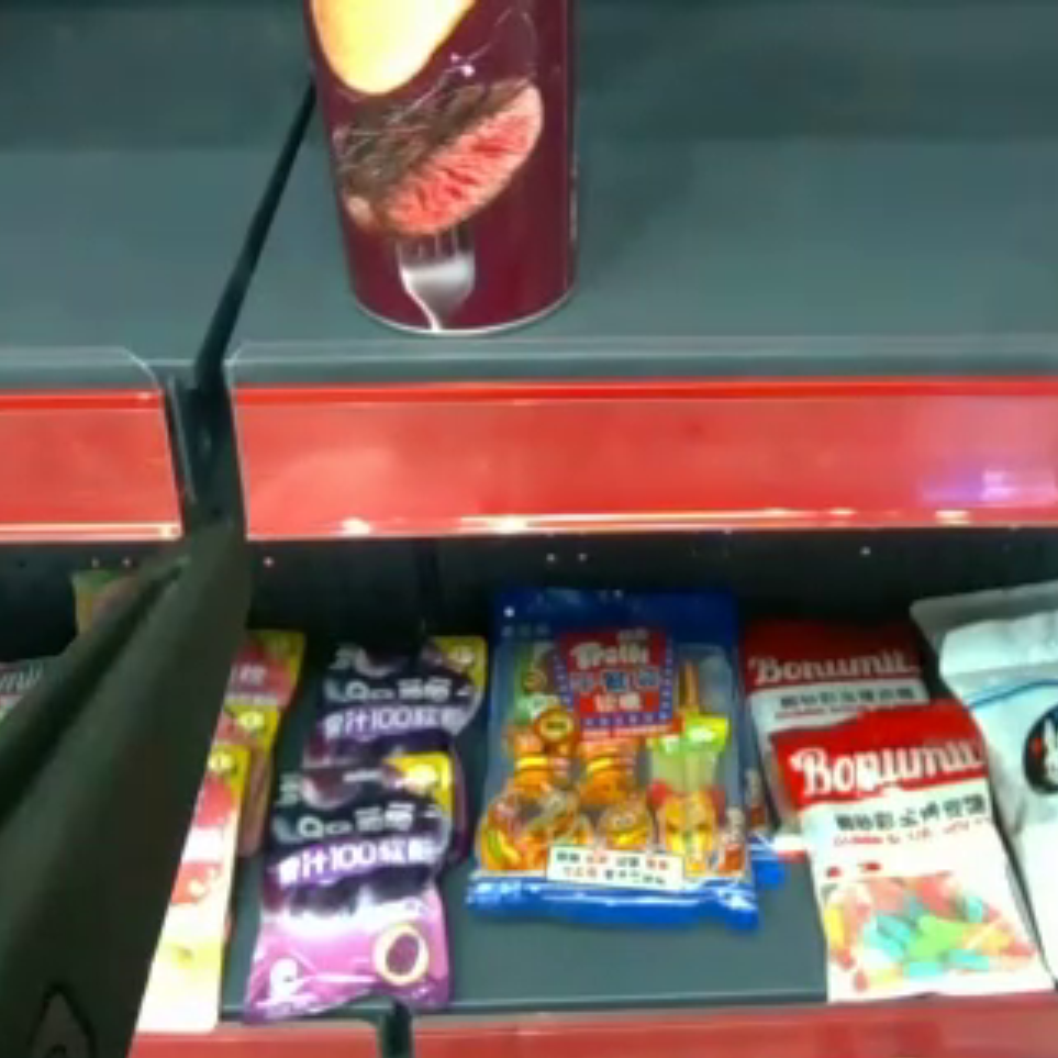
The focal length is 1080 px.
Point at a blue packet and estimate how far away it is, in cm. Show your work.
Position in the image: (611, 828)
Opposite edges: (493, 754), (740, 761)
Span in the image = sqrt((740 - 493)**2 + (761 - 754)**2) = 247 px
Physical span ~ 14.9 cm
Distance = focal length * physical span / span in the image = 1080 * 14.9 / 247 = 65.1 cm
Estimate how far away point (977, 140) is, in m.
0.386
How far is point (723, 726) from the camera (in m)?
0.668
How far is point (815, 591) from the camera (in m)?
0.764
